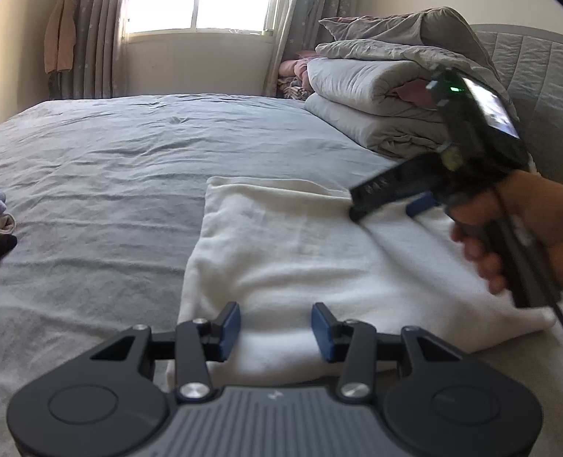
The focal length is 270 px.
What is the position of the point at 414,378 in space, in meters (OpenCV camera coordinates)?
(0.036, 0.039, 0.059)

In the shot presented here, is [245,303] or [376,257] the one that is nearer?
[245,303]

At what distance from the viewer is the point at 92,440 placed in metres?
0.033

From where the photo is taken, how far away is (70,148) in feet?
1.307

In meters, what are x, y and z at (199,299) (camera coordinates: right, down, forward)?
(-0.048, 0.042, 0.153)

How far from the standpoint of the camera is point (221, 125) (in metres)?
0.602

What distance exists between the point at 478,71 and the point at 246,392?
0.698m

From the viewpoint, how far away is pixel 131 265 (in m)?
0.181

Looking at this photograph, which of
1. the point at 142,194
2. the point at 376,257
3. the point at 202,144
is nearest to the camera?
the point at 376,257

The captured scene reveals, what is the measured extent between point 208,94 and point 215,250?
121.8cm

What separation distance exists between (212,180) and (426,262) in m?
0.232

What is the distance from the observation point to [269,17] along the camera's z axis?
1.863 meters

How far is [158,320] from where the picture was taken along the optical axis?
0.145 m

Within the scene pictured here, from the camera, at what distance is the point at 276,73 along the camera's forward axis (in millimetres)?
1941

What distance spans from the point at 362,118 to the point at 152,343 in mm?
671

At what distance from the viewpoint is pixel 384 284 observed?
0.184 meters

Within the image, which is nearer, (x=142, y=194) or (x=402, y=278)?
(x=402, y=278)

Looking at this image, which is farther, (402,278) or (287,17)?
(287,17)

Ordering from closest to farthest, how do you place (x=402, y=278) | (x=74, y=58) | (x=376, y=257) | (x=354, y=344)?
(x=354, y=344)
(x=402, y=278)
(x=376, y=257)
(x=74, y=58)

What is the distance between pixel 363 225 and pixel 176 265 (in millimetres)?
177

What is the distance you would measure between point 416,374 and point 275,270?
13.0 cm

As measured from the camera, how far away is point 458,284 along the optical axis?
0.606 ft

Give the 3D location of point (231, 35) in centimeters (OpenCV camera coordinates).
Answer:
(-39.8, -162.1, 184.7)
